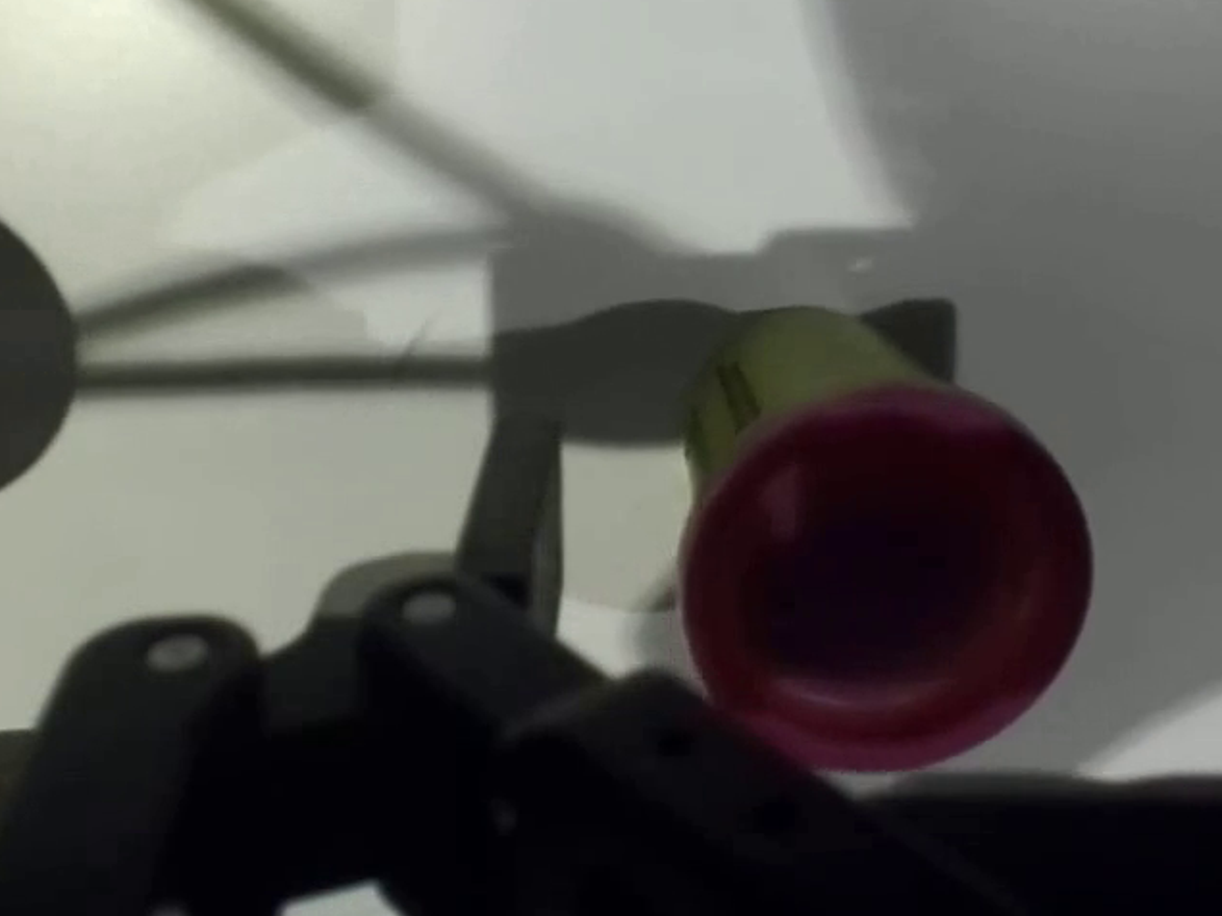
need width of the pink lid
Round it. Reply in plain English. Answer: 5 centimeters wide.
